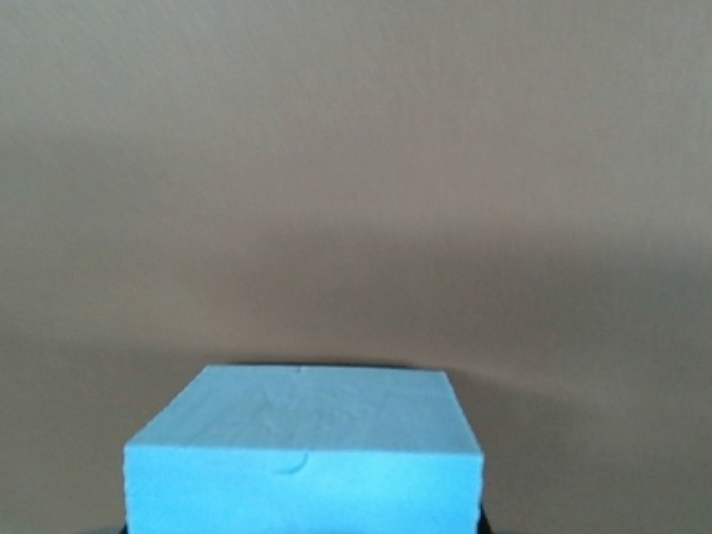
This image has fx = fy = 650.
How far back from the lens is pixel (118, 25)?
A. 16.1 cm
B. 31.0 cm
A
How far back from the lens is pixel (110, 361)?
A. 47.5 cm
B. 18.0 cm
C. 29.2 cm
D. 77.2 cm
B
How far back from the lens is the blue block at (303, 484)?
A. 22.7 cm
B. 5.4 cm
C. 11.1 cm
C
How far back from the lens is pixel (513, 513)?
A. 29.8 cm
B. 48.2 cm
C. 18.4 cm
C
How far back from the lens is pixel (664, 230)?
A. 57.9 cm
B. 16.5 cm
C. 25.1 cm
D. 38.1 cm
B
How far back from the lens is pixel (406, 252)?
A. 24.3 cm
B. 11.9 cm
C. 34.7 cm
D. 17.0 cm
D
